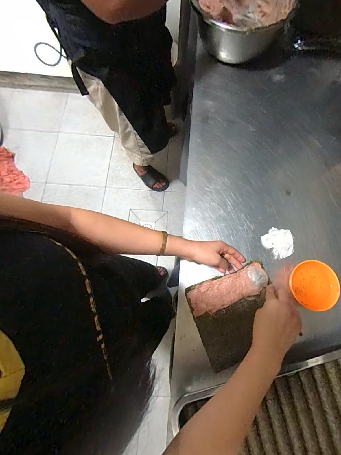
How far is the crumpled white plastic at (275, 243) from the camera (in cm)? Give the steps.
Edges: (261, 242), (293, 242)
Real span ~ 8.2 cm
Span in pixels = 293 - 261 = 32 px
Focal length ~ 210 px
Distance = focal length * real span / span in pixels = 210 * 8.2 / 32 = 53.8 cm
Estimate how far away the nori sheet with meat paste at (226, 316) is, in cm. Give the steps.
Edges: (206, 280), (239, 362)
Real span ~ 20.1 cm
Span in pixels = sqrt((239 - 206)**2 + (362 - 280)**2) = 88 px
Distance = focal length * real span / span in pixels = 210 * 20.1 / 88 = 48.0 cm
